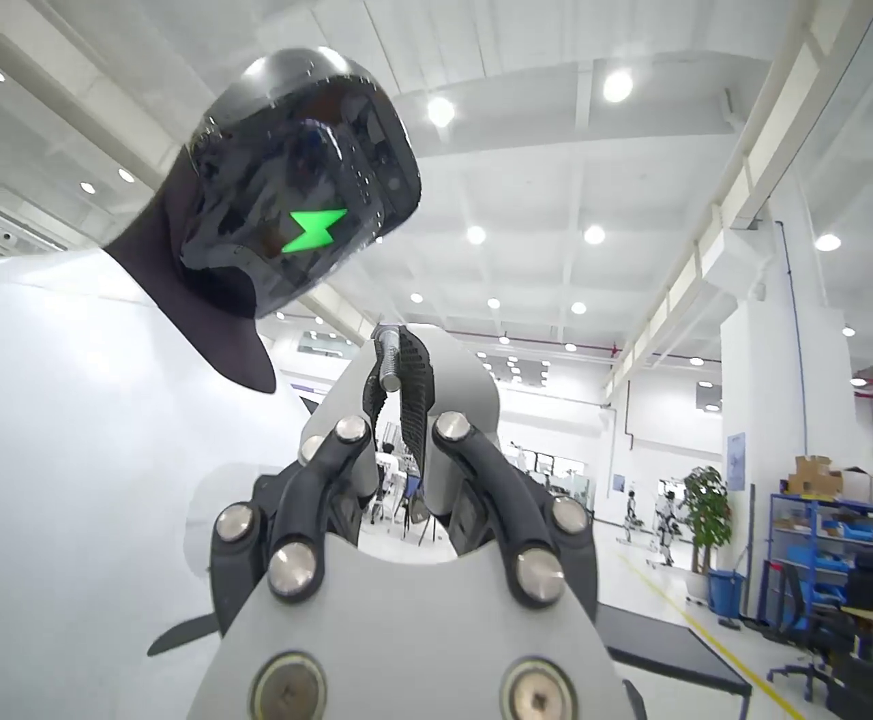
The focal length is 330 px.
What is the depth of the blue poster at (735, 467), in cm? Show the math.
Real size ≈ 77.5 cm
Endpoints: (735, 434), (735, 491)
Size in pixels = 491 - 434 = 57 px
Depth = focal length * real size / size in pixels = 330 * 77.5 / 57 = 448.7 cm
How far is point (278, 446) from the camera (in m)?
0.237
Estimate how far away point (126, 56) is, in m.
4.444
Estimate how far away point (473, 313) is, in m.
8.330
